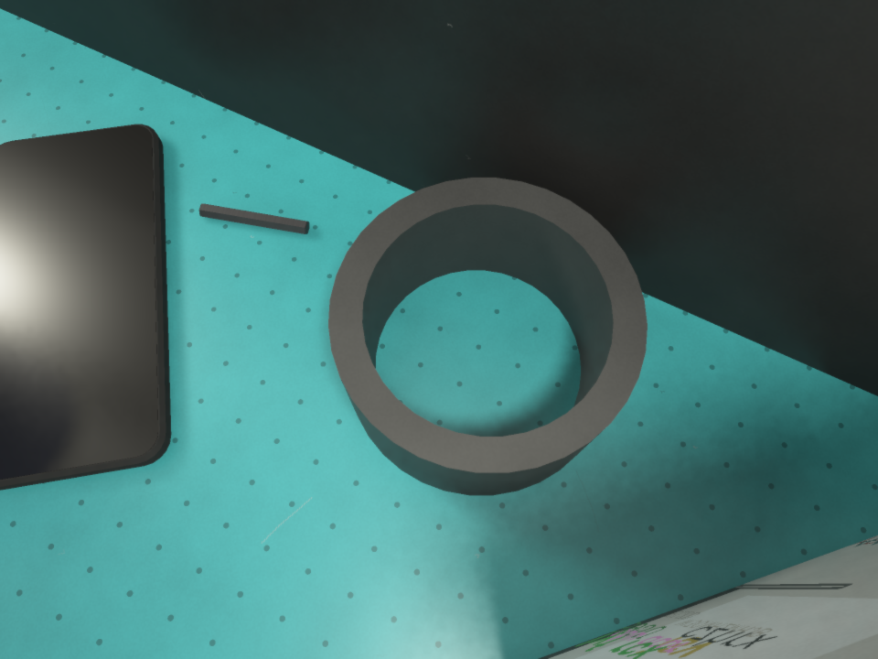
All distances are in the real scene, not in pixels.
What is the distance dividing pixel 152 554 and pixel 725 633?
0.175 m

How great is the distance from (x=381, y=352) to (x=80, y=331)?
4.29 inches

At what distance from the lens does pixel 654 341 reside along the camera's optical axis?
250 mm

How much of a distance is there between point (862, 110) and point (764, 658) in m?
0.117

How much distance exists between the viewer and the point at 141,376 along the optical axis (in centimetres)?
23.5

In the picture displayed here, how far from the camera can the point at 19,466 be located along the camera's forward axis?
8.81 inches

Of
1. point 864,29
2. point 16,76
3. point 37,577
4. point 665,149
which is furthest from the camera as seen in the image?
point 16,76

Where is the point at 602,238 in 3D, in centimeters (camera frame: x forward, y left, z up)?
(21.1, -5.2, 2.9)

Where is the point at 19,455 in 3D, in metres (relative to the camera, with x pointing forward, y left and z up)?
(0.225, 0.142, -0.043)

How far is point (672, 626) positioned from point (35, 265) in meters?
0.251

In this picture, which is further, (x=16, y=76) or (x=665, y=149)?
(x=16, y=76)

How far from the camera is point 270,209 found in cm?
27.0

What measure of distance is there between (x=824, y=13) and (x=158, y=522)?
0.767 feet

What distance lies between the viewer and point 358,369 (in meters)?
0.195

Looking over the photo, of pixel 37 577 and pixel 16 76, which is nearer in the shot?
pixel 37 577

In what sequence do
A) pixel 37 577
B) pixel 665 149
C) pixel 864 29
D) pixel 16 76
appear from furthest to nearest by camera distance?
pixel 16 76 → pixel 37 577 → pixel 665 149 → pixel 864 29

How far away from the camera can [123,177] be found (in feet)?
0.871

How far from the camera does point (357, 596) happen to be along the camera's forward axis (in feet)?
0.713

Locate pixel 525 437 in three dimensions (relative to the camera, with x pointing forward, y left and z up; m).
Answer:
(0.188, -0.024, -0.031)

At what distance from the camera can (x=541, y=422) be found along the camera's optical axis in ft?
0.783

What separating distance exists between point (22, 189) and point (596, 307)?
22.6 cm

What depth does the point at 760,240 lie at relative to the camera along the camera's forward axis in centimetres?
20.0

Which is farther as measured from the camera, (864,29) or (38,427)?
(38,427)
